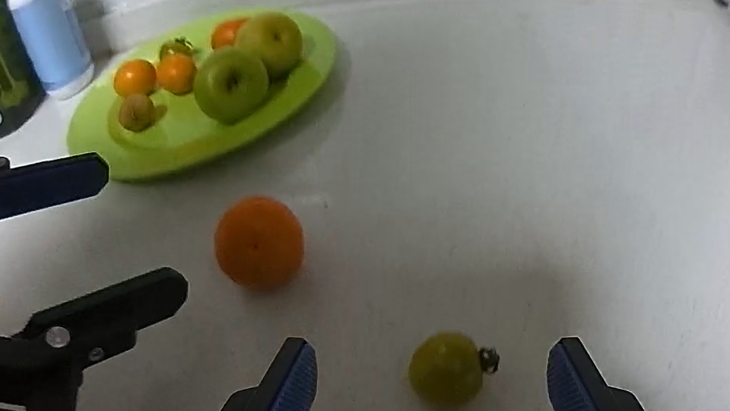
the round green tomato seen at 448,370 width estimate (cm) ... 3
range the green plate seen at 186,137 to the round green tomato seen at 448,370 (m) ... 0.24
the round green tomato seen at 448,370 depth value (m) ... 0.16
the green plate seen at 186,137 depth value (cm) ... 28
